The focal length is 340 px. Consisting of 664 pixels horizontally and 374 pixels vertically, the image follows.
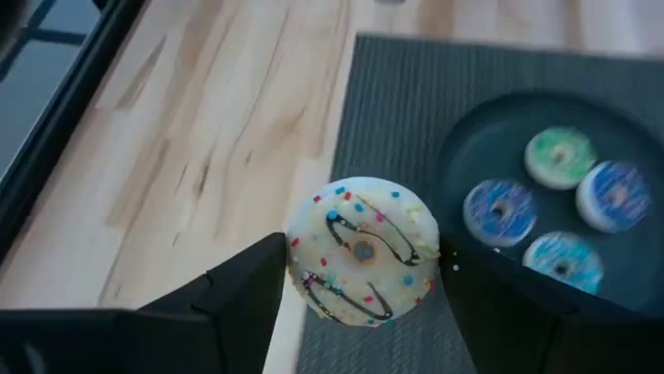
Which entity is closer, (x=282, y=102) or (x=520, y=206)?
(x=520, y=206)

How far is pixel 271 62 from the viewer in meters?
0.35

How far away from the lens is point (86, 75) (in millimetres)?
339

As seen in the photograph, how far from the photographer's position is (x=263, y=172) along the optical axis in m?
0.30

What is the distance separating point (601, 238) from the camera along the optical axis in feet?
0.83

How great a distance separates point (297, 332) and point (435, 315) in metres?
0.10

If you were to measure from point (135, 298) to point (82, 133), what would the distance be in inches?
7.06

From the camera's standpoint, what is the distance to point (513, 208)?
25.1 centimetres

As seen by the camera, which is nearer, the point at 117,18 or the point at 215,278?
the point at 215,278

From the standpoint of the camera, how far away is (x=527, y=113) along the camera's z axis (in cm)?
28.7

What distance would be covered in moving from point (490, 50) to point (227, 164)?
28.4 centimetres

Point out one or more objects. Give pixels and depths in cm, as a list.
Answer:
- white donut (362, 252): 10.3 cm

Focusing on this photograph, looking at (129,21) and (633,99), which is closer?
(633,99)

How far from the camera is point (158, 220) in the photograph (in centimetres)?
28.6

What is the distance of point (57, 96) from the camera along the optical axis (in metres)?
0.32

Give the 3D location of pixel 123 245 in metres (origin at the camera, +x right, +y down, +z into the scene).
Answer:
(-0.176, 0.046, 0.279)

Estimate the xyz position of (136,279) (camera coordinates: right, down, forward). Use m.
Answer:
(-0.159, 0.072, 0.267)

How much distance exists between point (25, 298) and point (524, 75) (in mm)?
479
